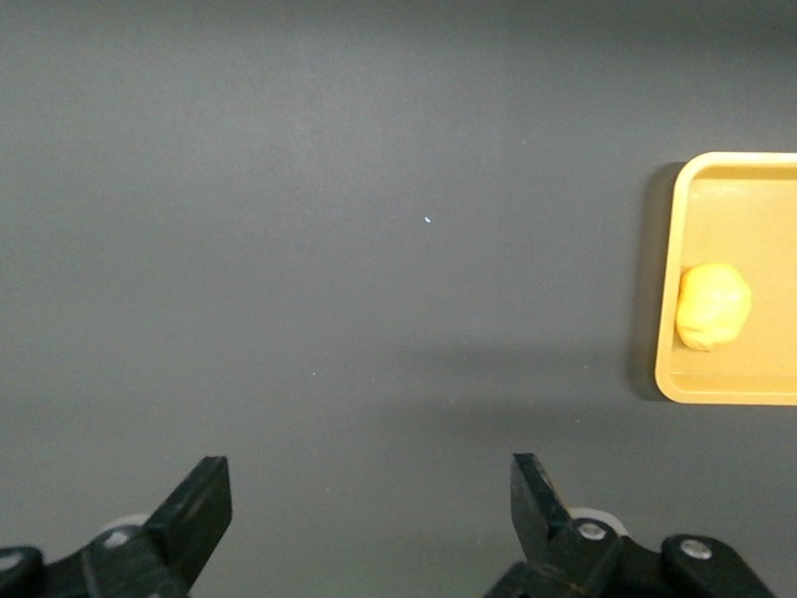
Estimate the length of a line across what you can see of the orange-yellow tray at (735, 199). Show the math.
True size ≈ 26.4 cm
Edges: (726, 153), (726, 403)
Size in the image = 403 - 153 = 250 px
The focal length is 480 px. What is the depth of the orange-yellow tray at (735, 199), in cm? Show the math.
Distance from the camera = focal length × true size / size in the image = 480 × 26.4 / 250 = 50.7 cm
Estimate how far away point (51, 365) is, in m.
0.555
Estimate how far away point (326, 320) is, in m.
0.542
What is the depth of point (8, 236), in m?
0.531
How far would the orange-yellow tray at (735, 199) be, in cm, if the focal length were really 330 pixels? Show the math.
Distance from the camera = focal length × true size / size in the image = 330 × 26.4 / 250 = 34.8 cm
